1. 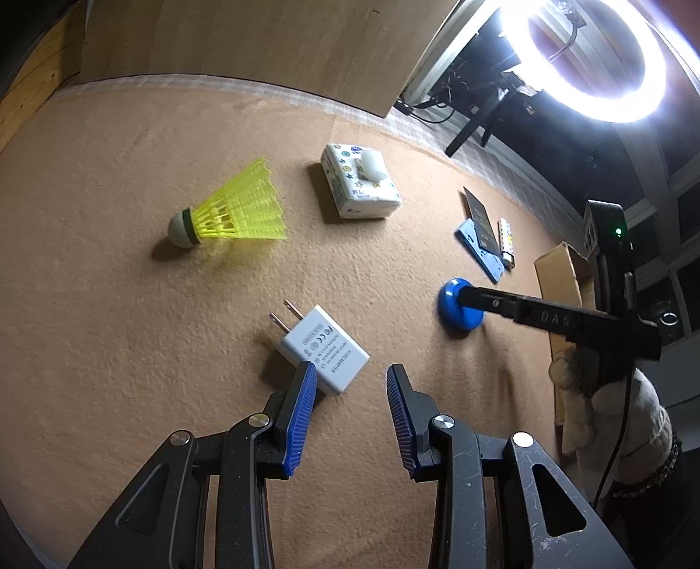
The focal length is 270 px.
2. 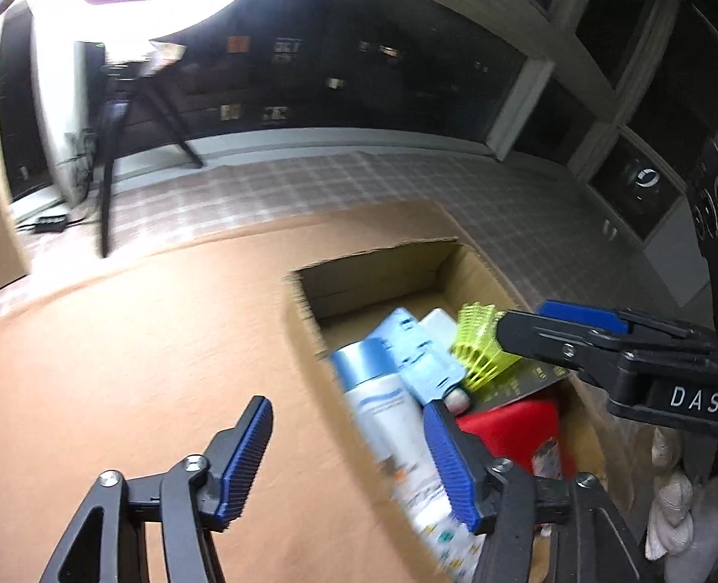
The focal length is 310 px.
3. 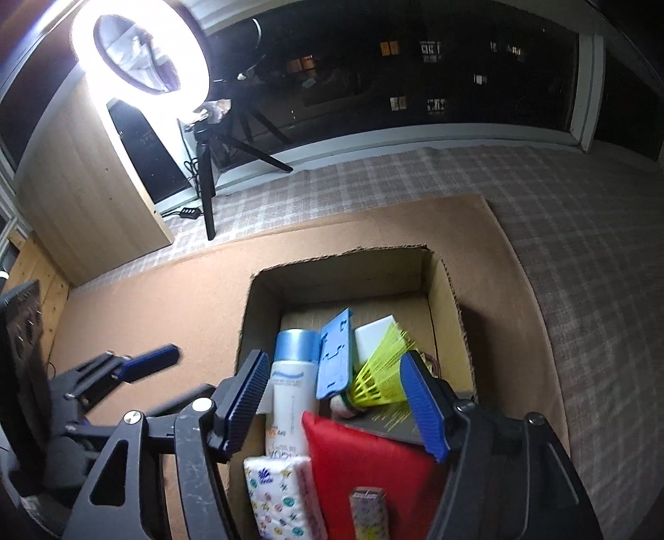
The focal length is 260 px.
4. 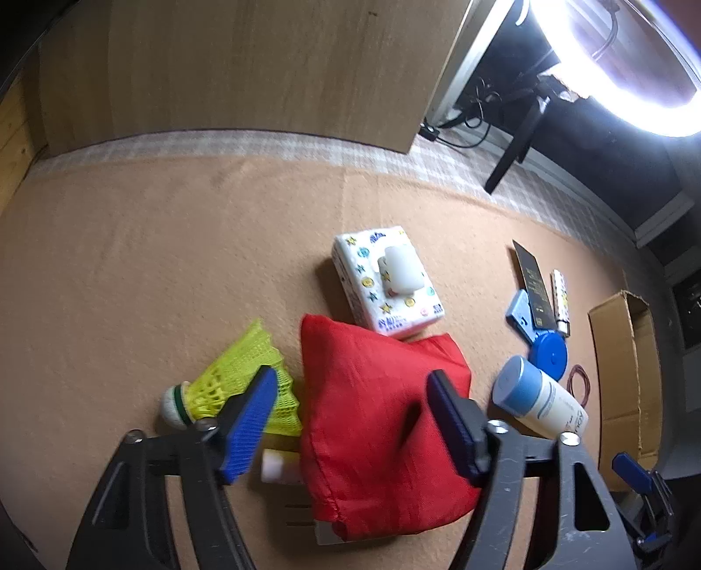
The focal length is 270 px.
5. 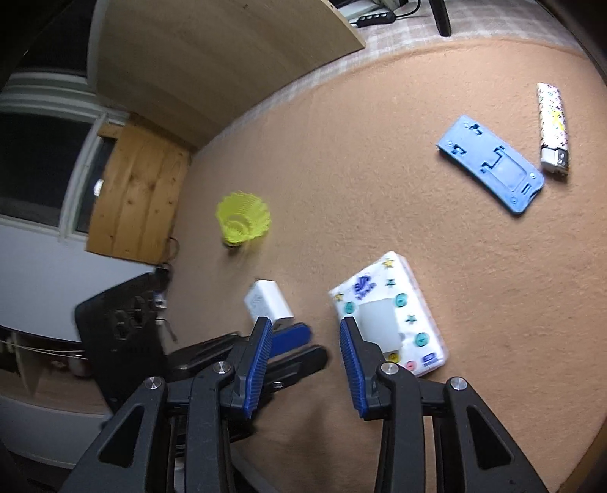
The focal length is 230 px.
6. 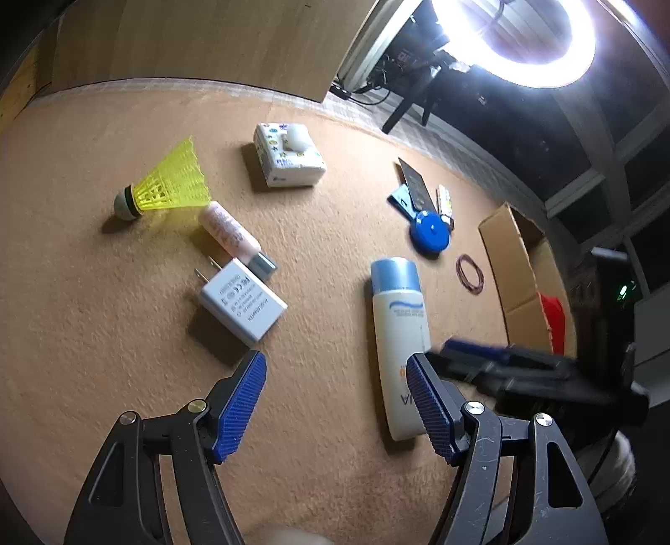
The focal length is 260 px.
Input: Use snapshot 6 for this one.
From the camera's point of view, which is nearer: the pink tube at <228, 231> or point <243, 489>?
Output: point <243, 489>
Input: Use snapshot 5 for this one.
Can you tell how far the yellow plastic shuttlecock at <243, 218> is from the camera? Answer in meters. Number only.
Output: 0.280
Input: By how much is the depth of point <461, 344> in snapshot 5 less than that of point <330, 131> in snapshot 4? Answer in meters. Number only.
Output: 0.138
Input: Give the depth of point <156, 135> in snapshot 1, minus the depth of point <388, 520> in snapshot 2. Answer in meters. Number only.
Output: 0.032
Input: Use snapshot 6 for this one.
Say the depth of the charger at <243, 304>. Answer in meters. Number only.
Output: 0.147
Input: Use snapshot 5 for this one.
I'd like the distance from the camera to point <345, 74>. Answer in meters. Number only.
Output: 0.215
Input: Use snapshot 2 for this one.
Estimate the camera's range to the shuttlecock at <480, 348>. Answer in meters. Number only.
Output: 0.200
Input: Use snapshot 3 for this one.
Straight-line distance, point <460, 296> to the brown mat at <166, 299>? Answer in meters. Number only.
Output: 0.410
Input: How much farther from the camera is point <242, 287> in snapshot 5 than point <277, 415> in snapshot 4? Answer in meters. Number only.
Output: 0.160
